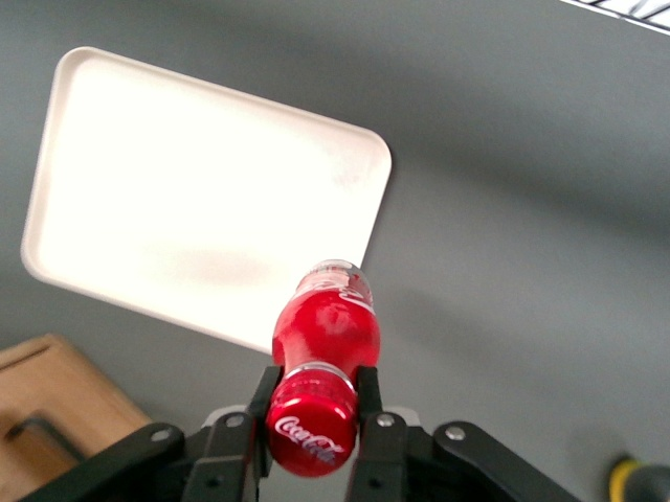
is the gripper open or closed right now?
It's closed around a red Coca-Cola bottle.
Depth of the spot at pixel x=340, y=224 from the viewer?
45.0 cm
57 cm — is the tray at x=199, y=199 closer than that to the camera? (yes/no)
yes
How far back from the lens is the spot at pixel x=262, y=70?
43.5 cm
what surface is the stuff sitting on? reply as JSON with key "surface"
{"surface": "plain grey surface"}
How much further from the camera does the spot at pixel x=531, y=92 appear to be than the bottle at x=327, y=324?
26.6 cm
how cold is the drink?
Can't tell its temperature from a photo.
